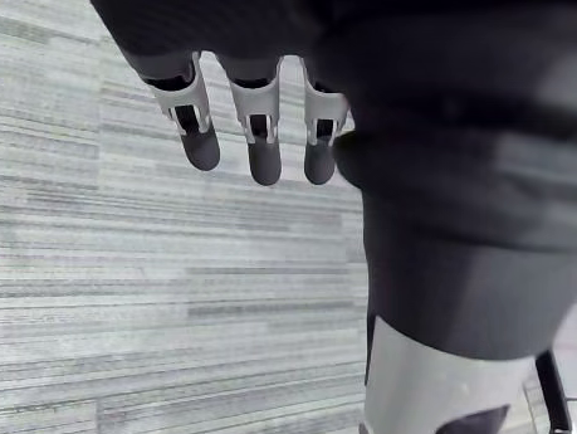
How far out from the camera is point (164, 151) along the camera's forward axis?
69.0 centimetres

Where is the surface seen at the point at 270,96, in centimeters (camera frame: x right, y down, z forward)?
(-0.6, -4.7, 15.2)

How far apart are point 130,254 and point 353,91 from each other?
2.014 ft

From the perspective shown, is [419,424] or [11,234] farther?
[11,234]

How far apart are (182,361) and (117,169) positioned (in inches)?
12.60

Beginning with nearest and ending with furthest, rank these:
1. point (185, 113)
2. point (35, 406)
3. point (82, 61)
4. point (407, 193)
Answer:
point (407, 193) → point (185, 113) → point (35, 406) → point (82, 61)

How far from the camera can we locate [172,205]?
66.6 centimetres

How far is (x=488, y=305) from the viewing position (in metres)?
0.057

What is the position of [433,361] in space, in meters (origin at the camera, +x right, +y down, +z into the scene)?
(0.025, 0.025, 0.062)

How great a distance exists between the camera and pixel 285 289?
700 millimetres

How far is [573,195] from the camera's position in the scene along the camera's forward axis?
5.0 cm

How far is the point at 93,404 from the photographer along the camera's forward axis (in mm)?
540

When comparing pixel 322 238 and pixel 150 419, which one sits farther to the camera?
pixel 322 238

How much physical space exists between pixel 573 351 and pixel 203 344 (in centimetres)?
92.4

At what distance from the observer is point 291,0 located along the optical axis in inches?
2.44

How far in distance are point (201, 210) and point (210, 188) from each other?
0.046 meters

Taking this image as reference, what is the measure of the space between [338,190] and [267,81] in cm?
69.6

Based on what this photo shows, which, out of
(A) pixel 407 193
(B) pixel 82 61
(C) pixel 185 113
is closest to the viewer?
(A) pixel 407 193

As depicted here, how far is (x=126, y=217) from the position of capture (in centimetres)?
63.0

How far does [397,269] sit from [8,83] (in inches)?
29.04

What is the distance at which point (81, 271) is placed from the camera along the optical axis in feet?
1.914

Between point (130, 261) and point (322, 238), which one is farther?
point (322, 238)

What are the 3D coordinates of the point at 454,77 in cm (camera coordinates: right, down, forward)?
(2.2, -1.8, 4.9)
